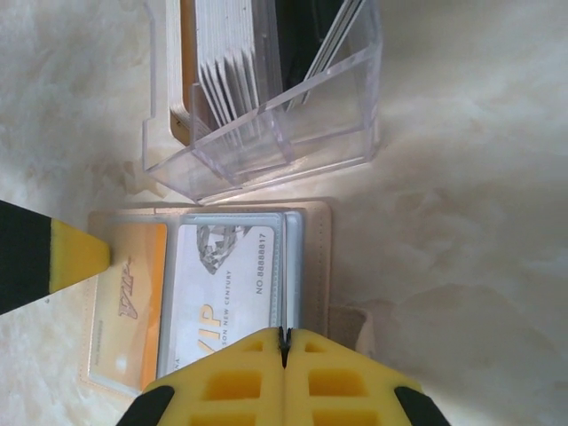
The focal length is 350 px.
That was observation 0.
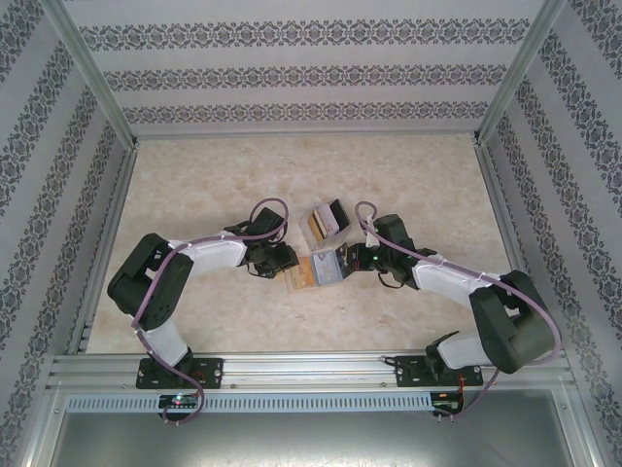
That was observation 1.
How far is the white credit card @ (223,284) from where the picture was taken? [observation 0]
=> 15.7 centimetres
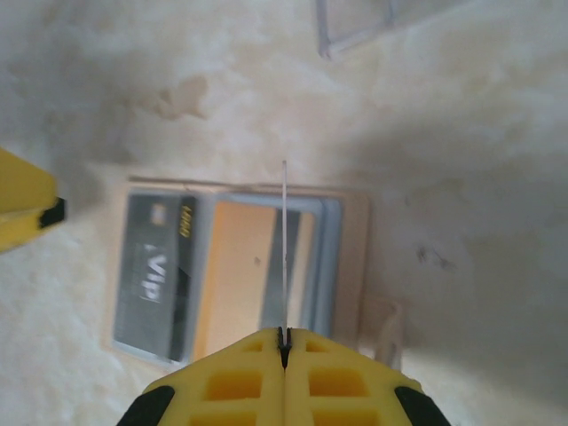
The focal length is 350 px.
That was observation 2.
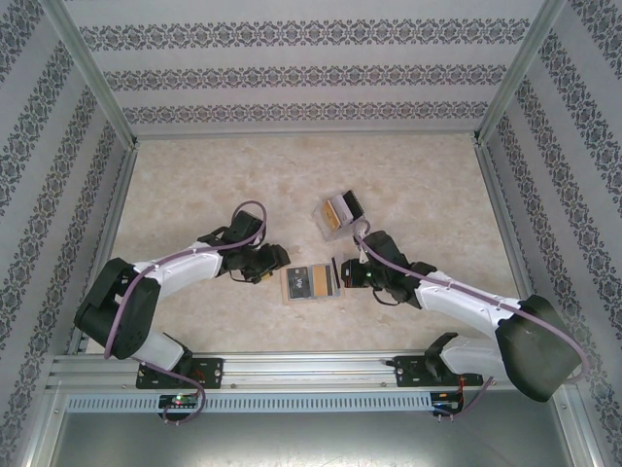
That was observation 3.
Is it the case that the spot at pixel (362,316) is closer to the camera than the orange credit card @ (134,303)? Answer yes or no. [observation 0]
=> Yes
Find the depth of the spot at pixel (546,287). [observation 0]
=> 10.4 centimetres
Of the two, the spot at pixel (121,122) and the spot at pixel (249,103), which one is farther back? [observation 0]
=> The spot at pixel (121,122)
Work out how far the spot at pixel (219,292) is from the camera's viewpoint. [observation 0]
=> 15.7 centimetres
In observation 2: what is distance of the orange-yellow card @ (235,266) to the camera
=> 16.7 centimetres
